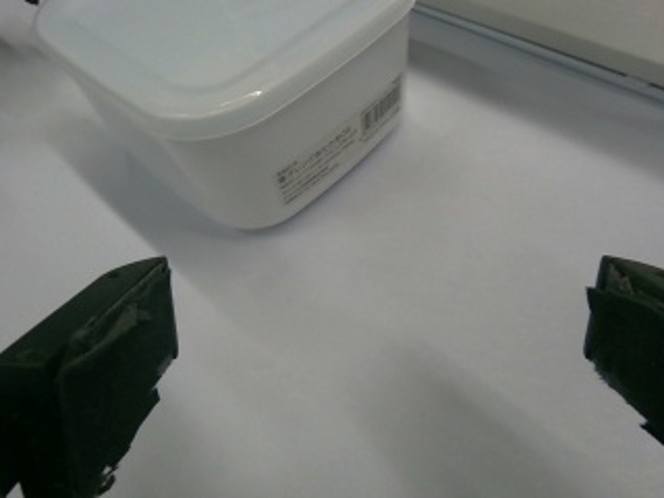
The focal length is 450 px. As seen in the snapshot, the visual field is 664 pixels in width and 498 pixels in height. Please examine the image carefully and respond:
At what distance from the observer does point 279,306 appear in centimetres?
16.4

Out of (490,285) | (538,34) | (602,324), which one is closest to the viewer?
(602,324)

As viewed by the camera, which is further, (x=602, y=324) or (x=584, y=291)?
(x=584, y=291)

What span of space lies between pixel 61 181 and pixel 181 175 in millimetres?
93

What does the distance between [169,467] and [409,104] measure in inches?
7.04

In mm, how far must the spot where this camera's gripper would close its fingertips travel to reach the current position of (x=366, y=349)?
47

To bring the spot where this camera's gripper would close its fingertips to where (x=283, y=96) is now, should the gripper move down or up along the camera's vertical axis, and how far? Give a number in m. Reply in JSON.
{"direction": "up", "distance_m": 0.051}

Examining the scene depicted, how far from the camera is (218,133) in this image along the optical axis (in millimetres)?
129

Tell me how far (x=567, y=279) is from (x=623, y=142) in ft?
0.245

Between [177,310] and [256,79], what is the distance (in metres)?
0.088

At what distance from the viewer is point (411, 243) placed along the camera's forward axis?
0.561 feet

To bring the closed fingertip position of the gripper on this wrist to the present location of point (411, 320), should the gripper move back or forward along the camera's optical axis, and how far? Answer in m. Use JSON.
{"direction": "forward", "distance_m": 0.042}

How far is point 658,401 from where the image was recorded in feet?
0.234

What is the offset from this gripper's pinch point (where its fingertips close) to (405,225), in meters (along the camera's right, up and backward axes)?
(0.018, 0.016, -0.064)

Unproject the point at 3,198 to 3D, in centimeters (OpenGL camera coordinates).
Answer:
(-15.4, 2.4, -21.3)

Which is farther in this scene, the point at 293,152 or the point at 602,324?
the point at 293,152

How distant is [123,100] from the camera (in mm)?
135

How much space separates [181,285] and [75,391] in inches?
4.53

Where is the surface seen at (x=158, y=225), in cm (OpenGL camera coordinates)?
(-7.3, 1.0, -19.2)

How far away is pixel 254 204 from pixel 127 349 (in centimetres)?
9.7

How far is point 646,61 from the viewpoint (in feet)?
0.615

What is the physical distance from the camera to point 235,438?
14.0 cm

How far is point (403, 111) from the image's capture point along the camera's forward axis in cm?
21.3

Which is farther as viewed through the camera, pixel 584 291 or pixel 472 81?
pixel 472 81

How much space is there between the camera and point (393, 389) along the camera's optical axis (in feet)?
0.466

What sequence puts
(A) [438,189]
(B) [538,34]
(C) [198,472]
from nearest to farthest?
1. (C) [198,472]
2. (A) [438,189]
3. (B) [538,34]

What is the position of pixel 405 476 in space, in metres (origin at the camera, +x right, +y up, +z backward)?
(0.021, -0.065, -0.128)
